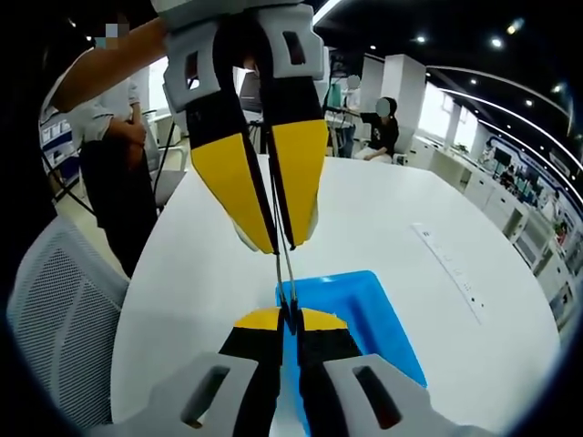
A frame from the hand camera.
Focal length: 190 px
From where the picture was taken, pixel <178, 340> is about 6.6 in away.
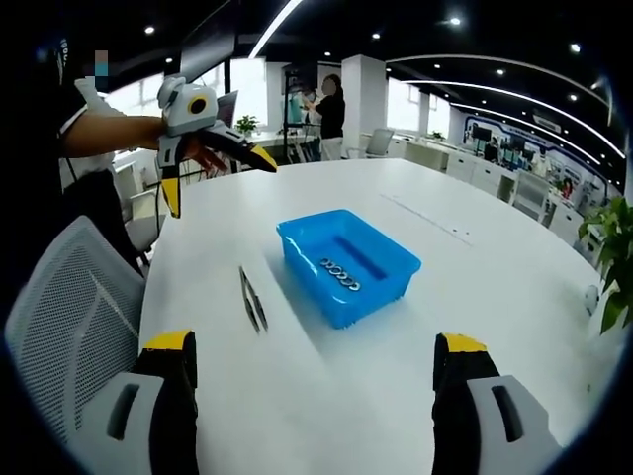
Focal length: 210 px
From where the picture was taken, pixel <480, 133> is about 112.7 in away.
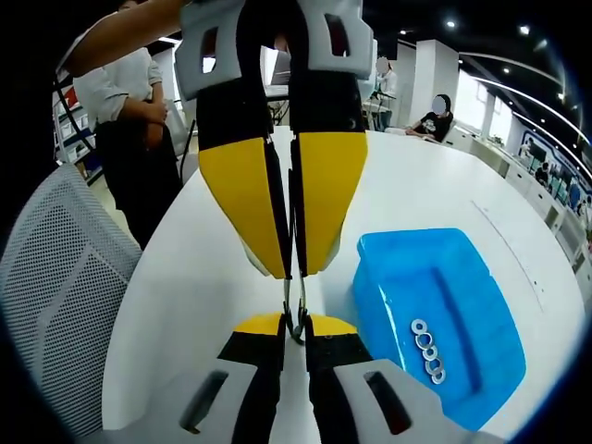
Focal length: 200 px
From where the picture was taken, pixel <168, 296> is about 5.8 in away.
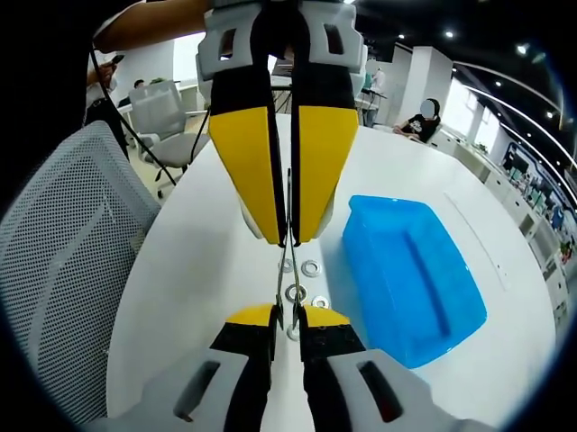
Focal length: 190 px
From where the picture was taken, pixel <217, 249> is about 7.3 in away.
